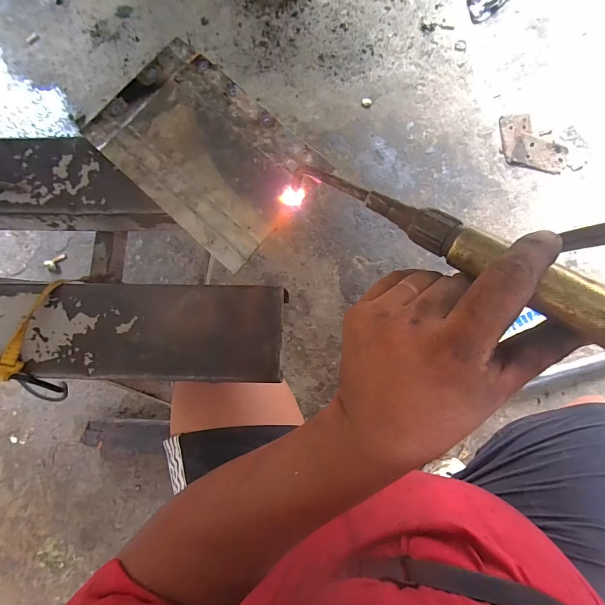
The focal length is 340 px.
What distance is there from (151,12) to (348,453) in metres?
1.355

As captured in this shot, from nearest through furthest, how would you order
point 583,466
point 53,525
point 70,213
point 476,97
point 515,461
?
point 70,213 → point 583,466 → point 515,461 → point 53,525 → point 476,97

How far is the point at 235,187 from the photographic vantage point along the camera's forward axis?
0.365 metres

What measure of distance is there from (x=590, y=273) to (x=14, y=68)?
5.637 ft

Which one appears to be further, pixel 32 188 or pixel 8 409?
pixel 8 409

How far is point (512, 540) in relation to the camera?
0.989 ft

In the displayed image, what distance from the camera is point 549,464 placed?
454mm

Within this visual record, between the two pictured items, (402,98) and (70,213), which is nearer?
(70,213)

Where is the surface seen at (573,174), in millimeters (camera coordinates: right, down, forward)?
(675, -318, 843)

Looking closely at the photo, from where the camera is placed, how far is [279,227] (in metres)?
0.879

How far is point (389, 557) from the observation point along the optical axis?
279mm

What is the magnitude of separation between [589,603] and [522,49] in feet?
3.819

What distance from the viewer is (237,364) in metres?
0.336

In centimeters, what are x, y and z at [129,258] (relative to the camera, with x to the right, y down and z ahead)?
(-45.8, -11.5, 89.5)

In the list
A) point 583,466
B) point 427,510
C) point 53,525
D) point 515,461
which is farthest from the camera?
point 53,525

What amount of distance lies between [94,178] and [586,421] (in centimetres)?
68.9

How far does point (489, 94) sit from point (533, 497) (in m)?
0.940

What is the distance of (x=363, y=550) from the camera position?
28.9 cm

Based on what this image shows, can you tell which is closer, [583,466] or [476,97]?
[583,466]

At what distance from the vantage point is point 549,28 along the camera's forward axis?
900 mm

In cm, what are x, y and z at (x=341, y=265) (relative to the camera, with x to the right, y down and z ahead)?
(10.0, -9.5, 86.5)

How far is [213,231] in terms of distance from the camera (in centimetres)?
35.6

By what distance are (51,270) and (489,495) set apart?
1061 millimetres
